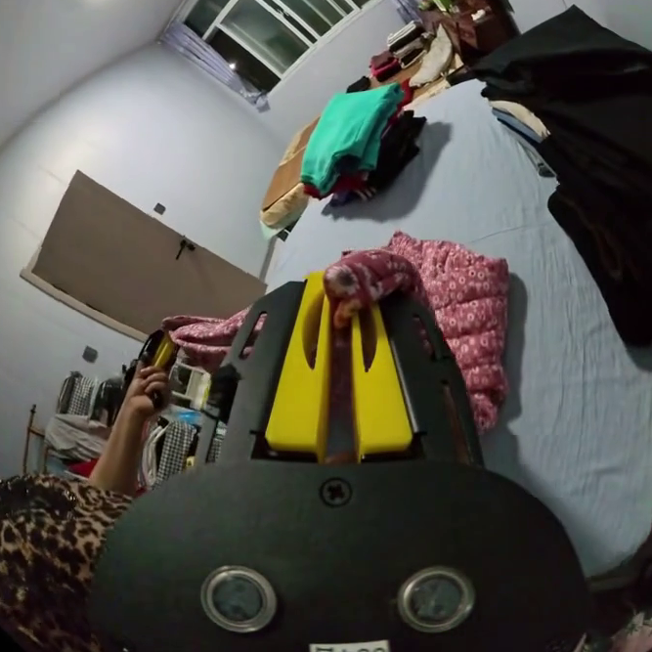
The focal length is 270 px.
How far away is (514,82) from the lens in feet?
0.801

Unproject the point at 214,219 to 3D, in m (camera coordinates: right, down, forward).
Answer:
(-1.107, -1.008, 2.416)

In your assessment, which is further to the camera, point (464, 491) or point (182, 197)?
point (182, 197)

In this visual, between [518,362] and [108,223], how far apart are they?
2.224 meters

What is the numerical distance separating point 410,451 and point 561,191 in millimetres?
415

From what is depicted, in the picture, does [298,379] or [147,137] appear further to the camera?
[147,137]

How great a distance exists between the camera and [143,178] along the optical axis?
1977mm

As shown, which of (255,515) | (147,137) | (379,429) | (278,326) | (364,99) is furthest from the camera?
(147,137)

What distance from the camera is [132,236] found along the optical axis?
158.0 centimetres

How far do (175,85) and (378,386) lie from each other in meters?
3.982

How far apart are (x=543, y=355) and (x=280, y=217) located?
6.940 feet

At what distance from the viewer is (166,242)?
5.623 feet

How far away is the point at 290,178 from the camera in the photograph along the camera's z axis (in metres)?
1.929

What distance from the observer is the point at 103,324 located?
1.666 m

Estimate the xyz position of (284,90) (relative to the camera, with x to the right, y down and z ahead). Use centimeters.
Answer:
(-56.6, -285.8, 255.3)

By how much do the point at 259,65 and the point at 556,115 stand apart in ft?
12.559

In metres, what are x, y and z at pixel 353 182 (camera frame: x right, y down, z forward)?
(0.069, -0.376, 0.651)

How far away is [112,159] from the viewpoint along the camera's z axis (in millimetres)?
1775

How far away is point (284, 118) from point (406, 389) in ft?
13.085

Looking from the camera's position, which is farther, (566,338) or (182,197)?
(182,197)

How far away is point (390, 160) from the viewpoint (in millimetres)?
611

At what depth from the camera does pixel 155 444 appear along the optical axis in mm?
1183

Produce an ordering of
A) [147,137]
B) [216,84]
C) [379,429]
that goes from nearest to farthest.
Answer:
[379,429] < [147,137] < [216,84]
